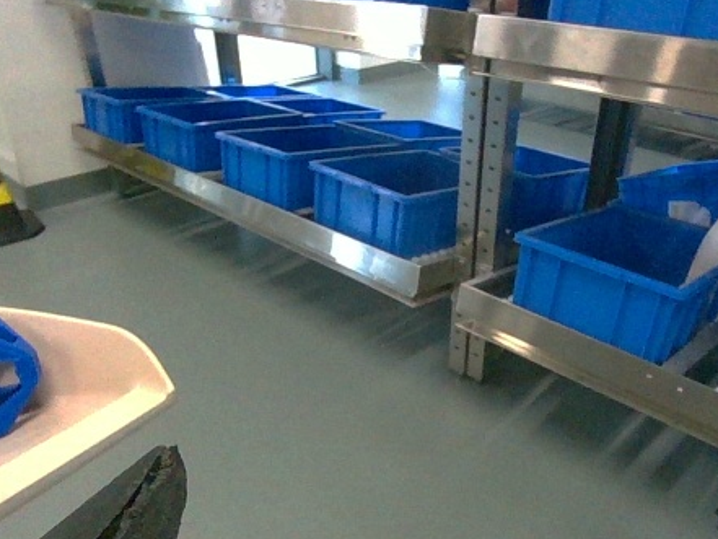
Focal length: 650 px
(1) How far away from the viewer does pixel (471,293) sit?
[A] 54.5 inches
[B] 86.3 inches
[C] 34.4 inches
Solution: [A] 54.5 inches
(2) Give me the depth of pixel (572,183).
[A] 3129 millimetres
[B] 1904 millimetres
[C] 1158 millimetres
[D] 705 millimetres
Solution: [B] 1904 millimetres
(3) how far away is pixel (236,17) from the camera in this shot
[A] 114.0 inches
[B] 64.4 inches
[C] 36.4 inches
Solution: [B] 64.4 inches
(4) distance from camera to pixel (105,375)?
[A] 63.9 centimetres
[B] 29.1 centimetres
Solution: [B] 29.1 centimetres
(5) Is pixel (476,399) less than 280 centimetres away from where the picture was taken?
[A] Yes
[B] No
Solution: [A] Yes
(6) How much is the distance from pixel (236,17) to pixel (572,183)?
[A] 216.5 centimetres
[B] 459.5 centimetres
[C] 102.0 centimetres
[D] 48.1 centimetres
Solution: [C] 102.0 centimetres
